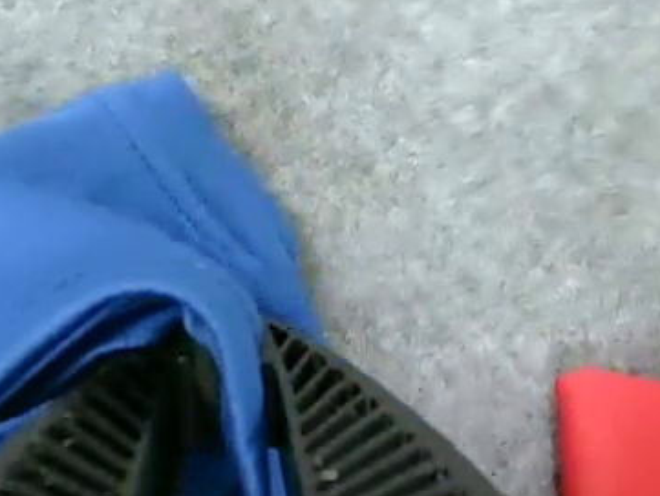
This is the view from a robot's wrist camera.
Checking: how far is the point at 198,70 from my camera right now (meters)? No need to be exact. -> 0.23 meters
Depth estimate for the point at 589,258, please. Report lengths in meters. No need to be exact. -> 0.24 meters
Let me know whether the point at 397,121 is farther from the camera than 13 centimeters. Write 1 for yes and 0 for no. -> 1
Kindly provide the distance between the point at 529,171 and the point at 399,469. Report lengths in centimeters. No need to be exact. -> 16 centimeters
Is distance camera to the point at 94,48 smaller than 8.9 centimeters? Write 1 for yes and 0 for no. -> 0
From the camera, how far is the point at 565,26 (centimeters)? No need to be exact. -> 26 centimeters
